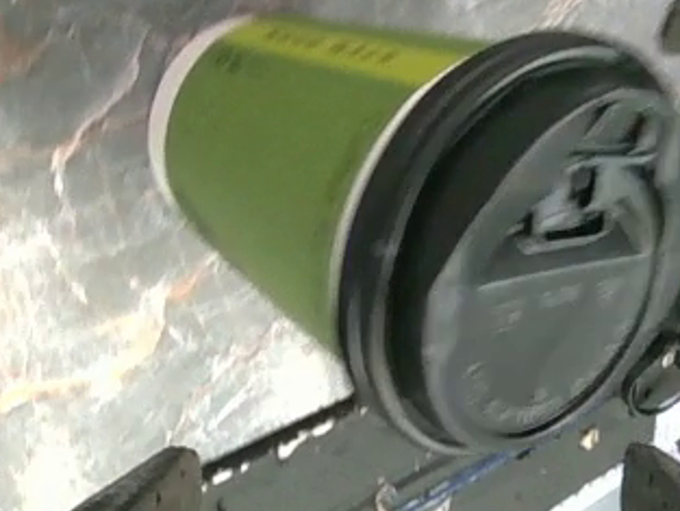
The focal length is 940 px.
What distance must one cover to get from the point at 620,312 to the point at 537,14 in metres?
0.16

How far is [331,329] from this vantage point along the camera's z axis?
17.2cm

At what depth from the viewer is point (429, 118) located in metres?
0.17

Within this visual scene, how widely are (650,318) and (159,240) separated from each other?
0.13m

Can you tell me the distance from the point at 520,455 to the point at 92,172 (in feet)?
0.80

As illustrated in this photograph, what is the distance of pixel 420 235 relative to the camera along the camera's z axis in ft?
0.53

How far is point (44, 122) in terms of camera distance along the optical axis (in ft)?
0.77

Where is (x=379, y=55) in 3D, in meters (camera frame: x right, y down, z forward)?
(0.008, -0.040, 0.194)

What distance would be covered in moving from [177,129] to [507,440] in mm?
111

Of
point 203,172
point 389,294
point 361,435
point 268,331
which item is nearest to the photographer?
point 389,294

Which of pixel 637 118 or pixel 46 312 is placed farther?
pixel 46 312

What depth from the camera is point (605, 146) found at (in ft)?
0.56

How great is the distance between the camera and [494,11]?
12.41 inches

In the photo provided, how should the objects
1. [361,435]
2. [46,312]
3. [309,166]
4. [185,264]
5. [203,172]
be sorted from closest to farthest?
[309,166] → [203,172] → [46,312] → [185,264] → [361,435]

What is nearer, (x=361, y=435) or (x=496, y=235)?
(x=496, y=235)

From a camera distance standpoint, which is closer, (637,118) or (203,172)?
(637,118)

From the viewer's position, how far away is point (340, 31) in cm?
21.6

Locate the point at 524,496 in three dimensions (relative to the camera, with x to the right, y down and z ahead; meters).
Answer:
(0.087, 0.113, 0.428)

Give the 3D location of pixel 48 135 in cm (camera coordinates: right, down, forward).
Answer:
(-7.0, -2.8, 23.7)

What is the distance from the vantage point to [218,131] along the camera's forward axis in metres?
0.22

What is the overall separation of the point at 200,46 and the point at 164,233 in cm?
5.2

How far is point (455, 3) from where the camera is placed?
0.30m

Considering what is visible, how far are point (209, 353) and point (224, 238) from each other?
7.7 centimetres
